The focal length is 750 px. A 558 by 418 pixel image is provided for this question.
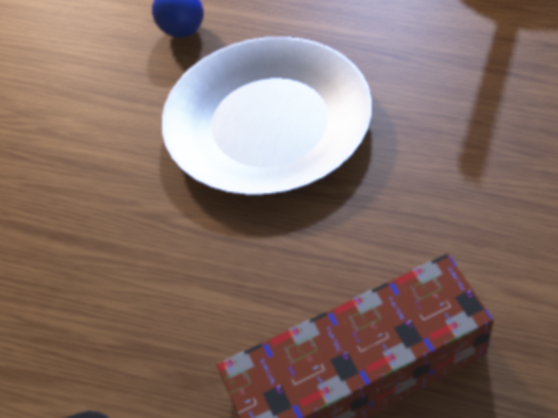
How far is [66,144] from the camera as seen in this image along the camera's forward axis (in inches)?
32.20

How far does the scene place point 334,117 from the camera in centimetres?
78.1

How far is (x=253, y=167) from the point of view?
0.76 meters

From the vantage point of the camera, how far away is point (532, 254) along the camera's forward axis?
66.2 centimetres

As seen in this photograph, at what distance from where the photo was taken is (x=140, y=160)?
0.79m

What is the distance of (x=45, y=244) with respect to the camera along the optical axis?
0.75 meters

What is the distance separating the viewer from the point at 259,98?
2.669 ft
